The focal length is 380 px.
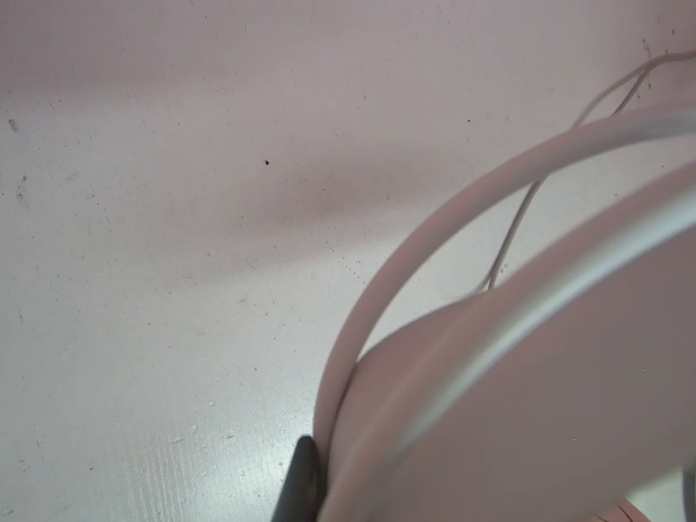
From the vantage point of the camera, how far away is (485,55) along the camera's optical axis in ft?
0.922

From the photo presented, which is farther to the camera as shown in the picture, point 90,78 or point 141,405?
point 141,405

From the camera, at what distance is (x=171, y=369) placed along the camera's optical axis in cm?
21.9

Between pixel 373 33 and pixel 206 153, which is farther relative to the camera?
pixel 373 33

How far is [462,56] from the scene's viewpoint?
0.274 metres

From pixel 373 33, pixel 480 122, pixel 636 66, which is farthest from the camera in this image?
pixel 636 66

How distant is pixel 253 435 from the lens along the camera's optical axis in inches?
9.49

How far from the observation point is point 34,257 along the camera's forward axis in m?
0.188

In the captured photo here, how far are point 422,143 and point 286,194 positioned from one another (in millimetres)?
103

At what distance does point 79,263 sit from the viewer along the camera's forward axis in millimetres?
196

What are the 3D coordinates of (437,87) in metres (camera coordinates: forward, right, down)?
(0.269, 0.062, -0.115)

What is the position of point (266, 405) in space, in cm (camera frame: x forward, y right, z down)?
(24.3, -5.2, 8.4)

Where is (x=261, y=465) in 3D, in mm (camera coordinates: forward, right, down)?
(245, -56, 120)

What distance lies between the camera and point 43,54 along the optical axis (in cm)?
18.1

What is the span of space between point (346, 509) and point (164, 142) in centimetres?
20.0

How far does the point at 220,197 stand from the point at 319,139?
2.80 inches

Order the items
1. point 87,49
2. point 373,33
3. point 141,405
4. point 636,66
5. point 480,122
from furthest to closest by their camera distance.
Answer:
1. point 636,66
2. point 480,122
3. point 373,33
4. point 141,405
5. point 87,49

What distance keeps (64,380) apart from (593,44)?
1.430 feet

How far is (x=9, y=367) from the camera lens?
0.618 feet

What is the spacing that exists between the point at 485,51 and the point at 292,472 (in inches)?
11.55

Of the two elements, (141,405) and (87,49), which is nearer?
(87,49)

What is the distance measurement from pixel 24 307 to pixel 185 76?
14.3 centimetres

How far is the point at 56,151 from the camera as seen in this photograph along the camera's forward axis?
0.187 m
